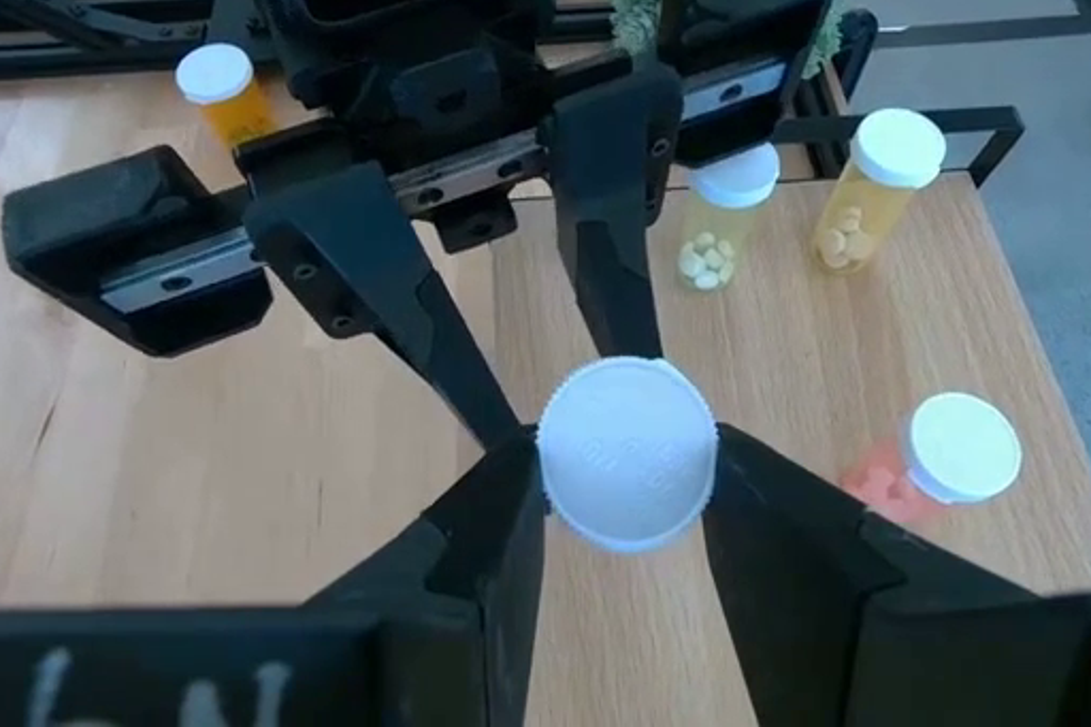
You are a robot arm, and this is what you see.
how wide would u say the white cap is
My estimate is 2.6 centimetres.
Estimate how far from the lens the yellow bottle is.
The depth is 22.0 centimetres.
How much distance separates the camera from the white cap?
It's roughly 8.8 centimetres from the lens.
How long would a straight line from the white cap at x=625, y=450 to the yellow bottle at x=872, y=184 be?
~17.3 centimetres
